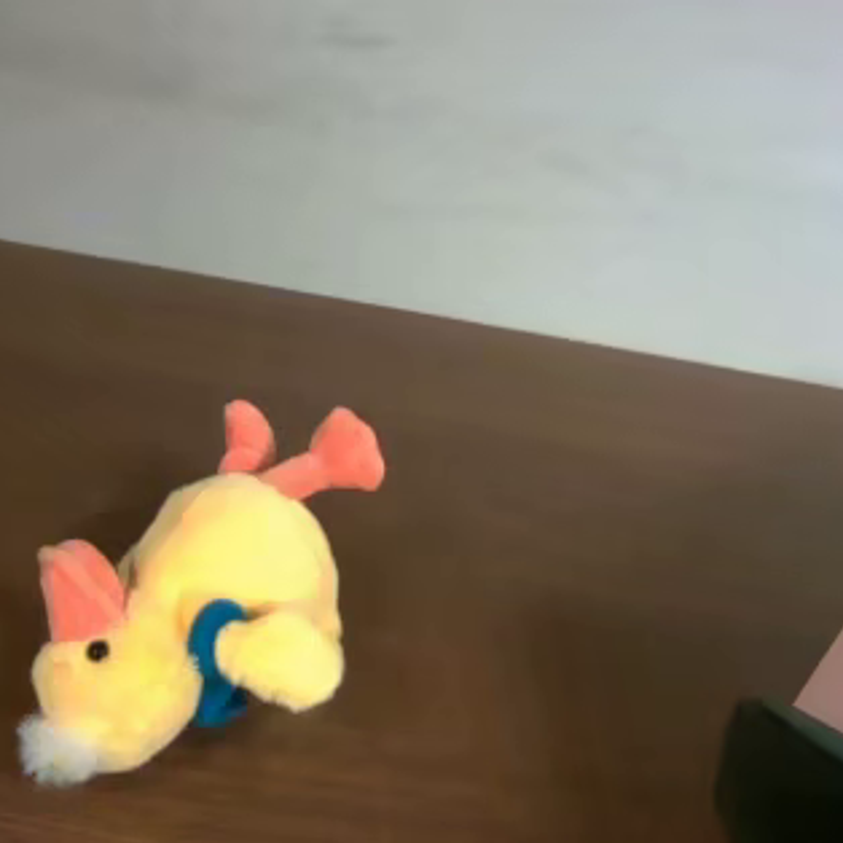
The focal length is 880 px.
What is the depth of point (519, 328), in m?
0.62
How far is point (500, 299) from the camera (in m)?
0.61
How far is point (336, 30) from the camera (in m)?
0.54
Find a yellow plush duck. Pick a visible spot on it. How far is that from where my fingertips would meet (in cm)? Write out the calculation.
Where the fingertips would meet: at (307, 748), depth: about 9.5 cm
Yellow plush duck: at (189, 629), depth: about 27.0 cm
Forward = object depth - fingertip depth = 27.0 - 9.5 = 17.5 cm
Right of the fingertips: about -3.8 cm
Down from the fingertips: about 2.5 cm
Total distance = sqrt(forward^2 + right^2 + down^2) = sqrt(17.5^2 + (-3.8)^2 + 2.5^2) = 18.1 cm
